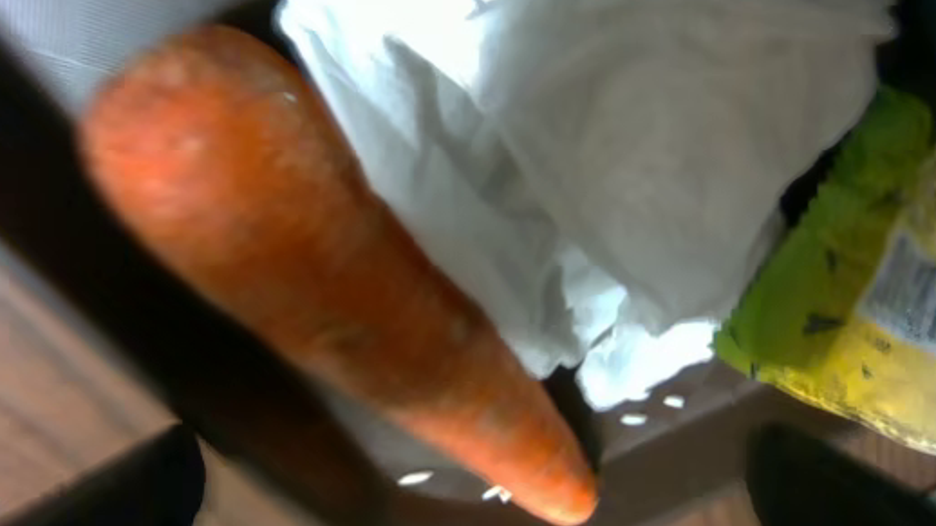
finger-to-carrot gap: 6 cm
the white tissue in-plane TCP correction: right by 2 cm; up by 6 cm
